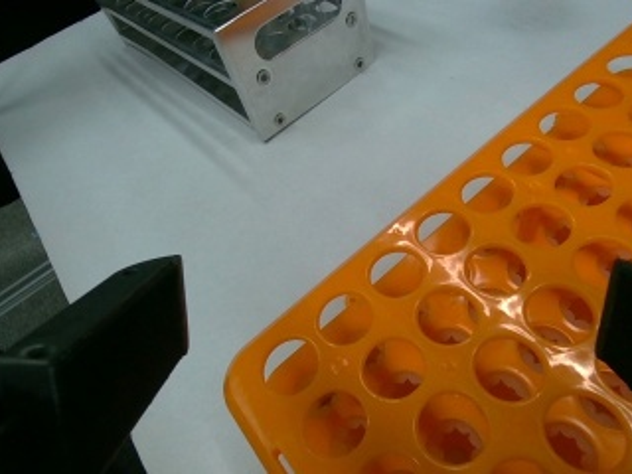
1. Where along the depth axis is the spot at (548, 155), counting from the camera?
15.3 centimeters.
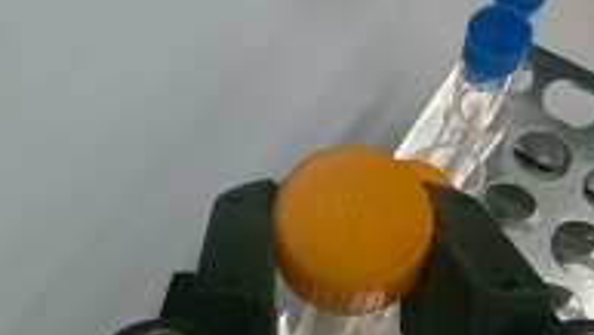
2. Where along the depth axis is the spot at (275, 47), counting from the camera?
32.0 centimeters.
